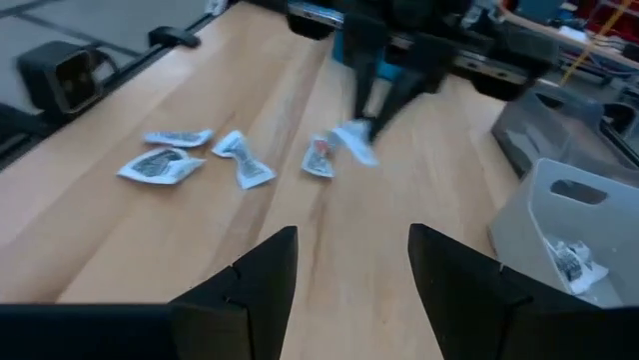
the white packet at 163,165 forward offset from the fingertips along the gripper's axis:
15.3cm.
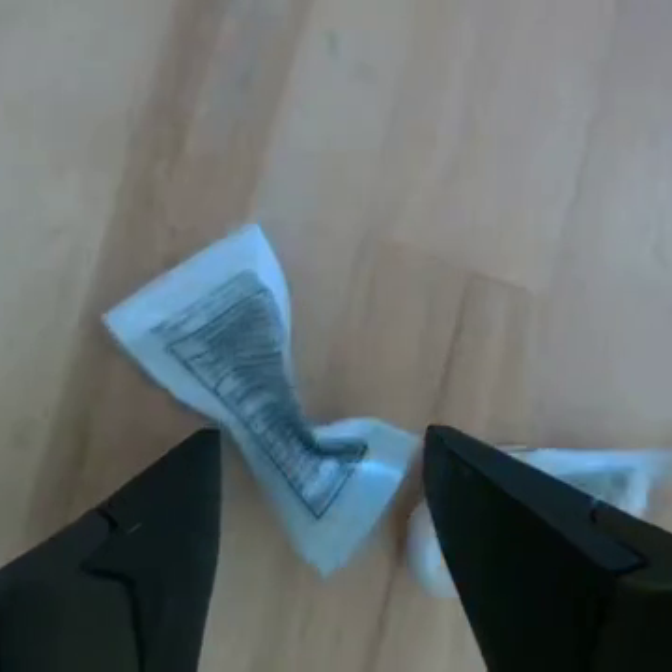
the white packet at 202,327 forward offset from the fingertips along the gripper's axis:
0.7cm.
